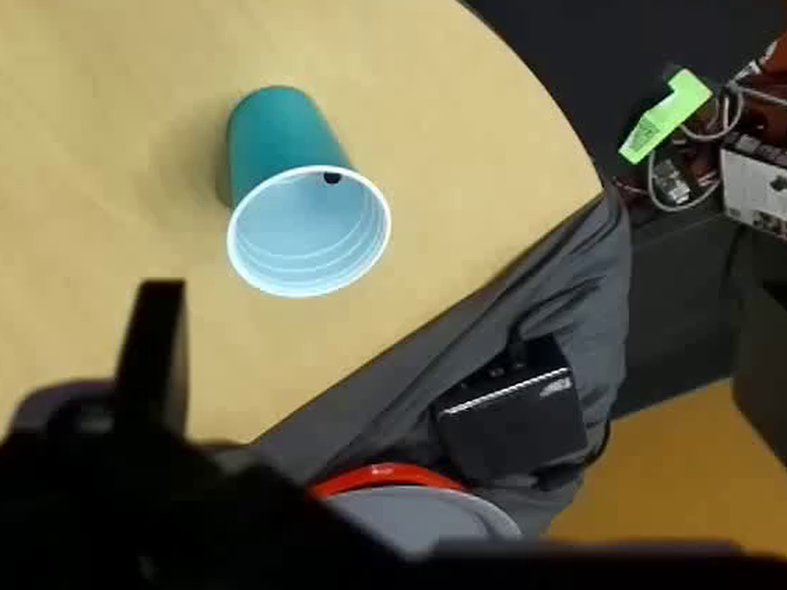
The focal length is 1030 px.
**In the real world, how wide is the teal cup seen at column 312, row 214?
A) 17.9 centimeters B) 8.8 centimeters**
B) 8.8 centimeters

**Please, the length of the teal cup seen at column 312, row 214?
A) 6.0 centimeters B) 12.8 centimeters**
B) 12.8 centimeters

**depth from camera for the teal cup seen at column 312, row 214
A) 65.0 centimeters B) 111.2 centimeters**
A) 65.0 centimeters

